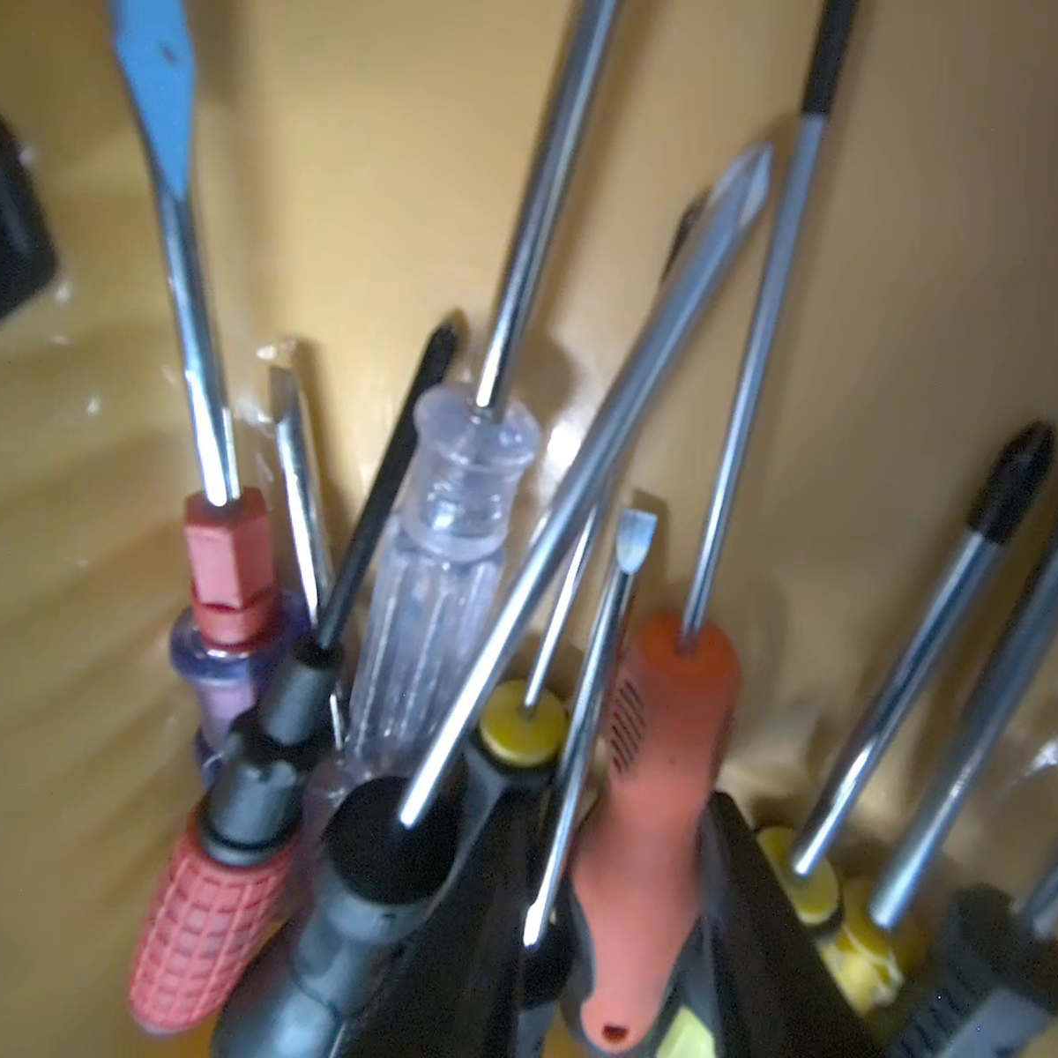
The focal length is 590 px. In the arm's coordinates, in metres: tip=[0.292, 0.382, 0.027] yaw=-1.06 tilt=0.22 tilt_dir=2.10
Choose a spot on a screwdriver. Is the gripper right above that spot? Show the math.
Screwdriver: at (993, 989)
Where the gripper would land: (597, 849)
Gap right in the picture ≈ 0.057 m
Gap up in the picture ≈ -0.003 m
Picture right, in the arm's axes = (cos(yaw), sin(yaw)) = (cos(-1.06), sin(-1.06)) = (0.489, -0.872)
Picture up, in the arm's axes = (-sin(yaw), cos(yaw)) = (0.872, 0.489)
Move = gap right · picture right + gap up · picture up = 0.057 · (0.489, -0.872) + (-0.003) · (0.872, 0.489) = (0.025, -0.051) m
Goal = tip + move = (0.292, 0.382) + (0.025, -0.051) = (0.317, 0.331) m
Length of the move = √(0.025² + (-0.051)²) = 0.057 m
Lined up (within 0.02 m)? 0.057 ≥ 0.02, so no
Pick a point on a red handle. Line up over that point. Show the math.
Red handle: at (211, 912)
Where the gripper would land: (597, 849)
Gap right in the picture ≈ -0.056 m
Gap up in the picture ≈ -0.003 m
Picture right, in the arm's axes = (cos(yaw), sin(yaw)) = (cos(-1.06), sin(-1.06)) = (0.489, -0.872)
Picture up, in the arm's axes = (-sin(yaw), cos(yaw)) = (0.872, 0.489)
Move = gap right · picture right + gap up · picture up = -0.056 · (0.489, -0.872) + (-0.003) · (0.872, 0.489) = (-0.030, 0.047) m
Goal = tip + move = (0.292, 0.382) + (-0.030, 0.047) = (0.262, 0.429) m
Length of the move = √((-0.030)² + 0.047²) = 0.056 m
Lined up already (within 0.02 m)? 0.056 ≥ 0.02, so no
